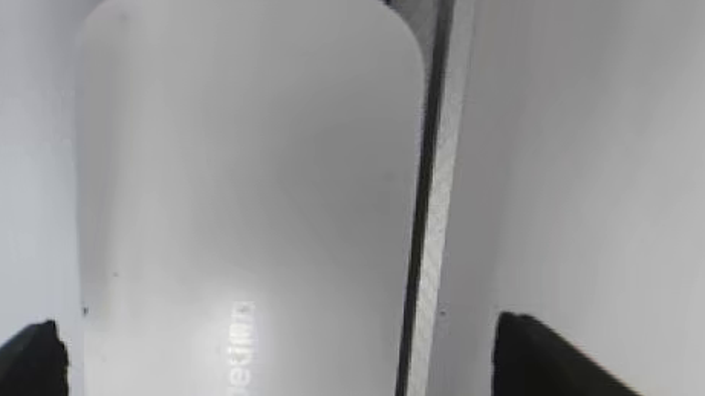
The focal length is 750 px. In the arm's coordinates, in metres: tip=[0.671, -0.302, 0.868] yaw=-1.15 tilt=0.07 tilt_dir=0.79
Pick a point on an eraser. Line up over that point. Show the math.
Eraser: at (250, 285)
Going straight down, the gripper lands at: (276, 294)
Gap right in the image: about -0.005 m
Gap up in the image: about 0.002 m
Image right, in the arm's axes = (cos(yaw), sin(yaw)) = (cos(-1.15), sin(-1.15)) = (0.408, -0.913)
Image up, in the arm's axes = (-sin(yaw), cos(yaw)) = (0.913, 0.408)
Move = gap right * image right + gap up * image up = -0.005 * (0.408, -0.913) + 0.002 * (0.913, 0.408) = (0.000, 0.005) m
New position = tip + move = (0.671, -0.302) + (0.000, 0.005) = (0.671, -0.297) m
Distance to move = sqrt(0.000^2 + 0.005^2) = 0.005 m
Already lined up (within 0.02 m)? 0.005 < 0.02, so yes
